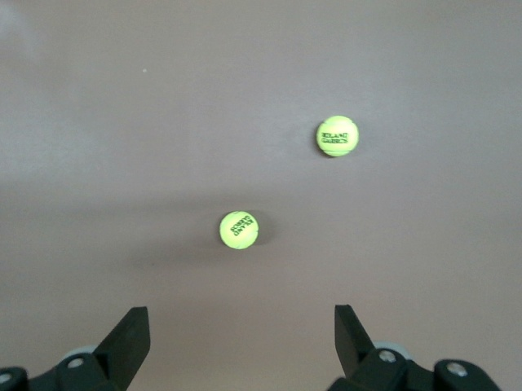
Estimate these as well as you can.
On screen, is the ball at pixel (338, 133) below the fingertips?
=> no
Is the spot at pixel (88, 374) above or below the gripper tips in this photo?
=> below
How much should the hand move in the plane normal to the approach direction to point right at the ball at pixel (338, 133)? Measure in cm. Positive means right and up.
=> 13.8, 12.1
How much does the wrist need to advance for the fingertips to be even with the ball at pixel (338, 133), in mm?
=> 368
